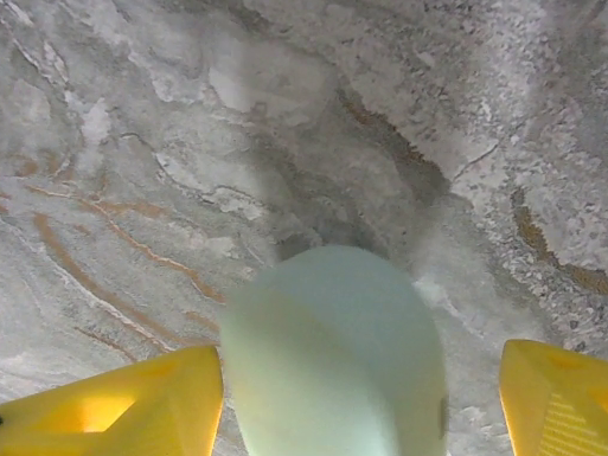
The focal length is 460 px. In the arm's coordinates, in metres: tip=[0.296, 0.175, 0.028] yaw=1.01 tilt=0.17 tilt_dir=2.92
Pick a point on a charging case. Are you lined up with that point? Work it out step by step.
Charging case: at (337, 361)
Spot straight below the gripper: (361, 365)
Offset right in the image ~ -0.003 m
Offset up in the image ~ 0.007 m
Image right, in the arm's axes = (cos(yaw), sin(yaw)) = (cos(1.01), sin(1.01)) = (0.532, 0.847)
Image up, in the arm's axes = (-sin(yaw), cos(yaw)) = (-0.847, 0.532)
Move = offset right * image right + offset up * image up = -0.003 * (0.532, 0.847) + 0.007 * (-0.847, 0.532) = (-0.008, 0.001) m
Target = tip + move = (0.296, 0.175) + (-0.008, 0.001) = (0.288, 0.176) m
Length of the move = sqrt((-0.008)**2 + 0.001**2) = 0.008 m
Lined up (within 0.02 m)? 0.008 < 0.02, so yes
